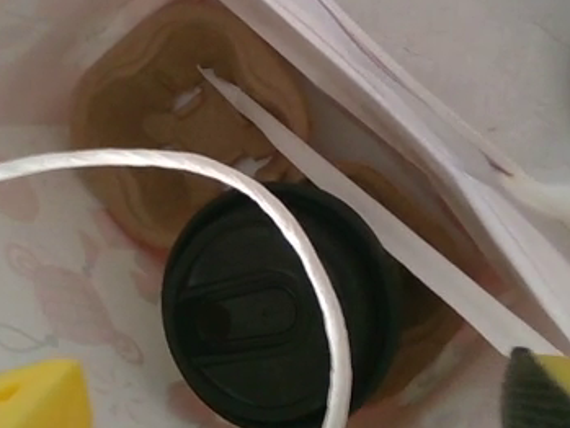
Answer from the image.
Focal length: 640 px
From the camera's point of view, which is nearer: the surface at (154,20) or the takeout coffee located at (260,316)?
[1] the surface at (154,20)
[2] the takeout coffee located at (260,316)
2

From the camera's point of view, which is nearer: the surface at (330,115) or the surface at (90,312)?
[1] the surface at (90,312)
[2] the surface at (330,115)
1

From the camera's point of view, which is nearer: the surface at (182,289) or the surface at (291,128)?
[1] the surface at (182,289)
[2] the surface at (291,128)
1

